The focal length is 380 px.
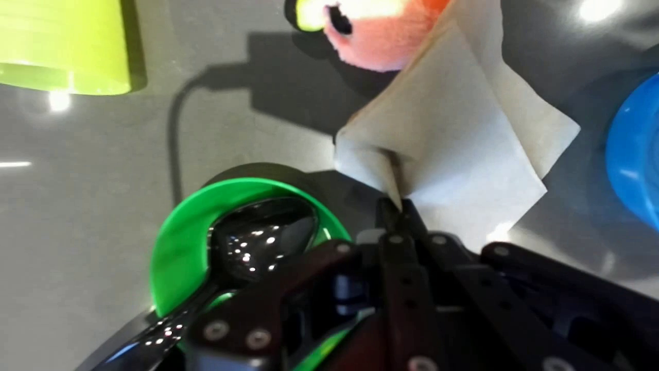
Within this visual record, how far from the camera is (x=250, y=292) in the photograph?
0.323ft

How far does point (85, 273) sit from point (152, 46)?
166mm

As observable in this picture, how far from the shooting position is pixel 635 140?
19.0 cm

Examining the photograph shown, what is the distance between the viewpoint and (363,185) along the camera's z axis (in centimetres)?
24.5

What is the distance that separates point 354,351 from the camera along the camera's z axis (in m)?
0.083

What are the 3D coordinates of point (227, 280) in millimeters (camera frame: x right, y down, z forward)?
(-64, 59, 235)

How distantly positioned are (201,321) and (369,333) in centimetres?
3.9

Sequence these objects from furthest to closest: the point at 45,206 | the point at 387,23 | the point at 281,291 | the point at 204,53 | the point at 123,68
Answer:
the point at 45,206 → the point at 204,53 → the point at 123,68 → the point at 387,23 → the point at 281,291

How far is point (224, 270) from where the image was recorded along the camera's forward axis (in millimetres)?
235

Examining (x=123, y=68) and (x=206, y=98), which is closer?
(x=123, y=68)

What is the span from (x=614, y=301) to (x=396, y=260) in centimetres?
5.6

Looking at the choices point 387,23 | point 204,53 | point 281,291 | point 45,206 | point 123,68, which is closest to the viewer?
point 281,291

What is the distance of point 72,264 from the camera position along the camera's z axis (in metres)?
0.269

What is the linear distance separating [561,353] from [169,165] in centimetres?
24.0

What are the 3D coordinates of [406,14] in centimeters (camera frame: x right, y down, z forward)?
(3.5, -7.9, 17.4)

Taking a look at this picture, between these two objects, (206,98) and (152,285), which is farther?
(206,98)

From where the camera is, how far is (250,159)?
9.78 inches

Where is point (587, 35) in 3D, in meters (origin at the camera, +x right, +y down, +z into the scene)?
(0.154, -0.090, 0.227)

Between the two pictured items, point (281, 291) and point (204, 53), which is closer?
point (281, 291)

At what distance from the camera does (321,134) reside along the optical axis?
0.243 meters

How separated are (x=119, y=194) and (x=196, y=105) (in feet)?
0.271

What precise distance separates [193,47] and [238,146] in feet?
0.221

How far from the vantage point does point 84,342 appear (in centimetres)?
28.0
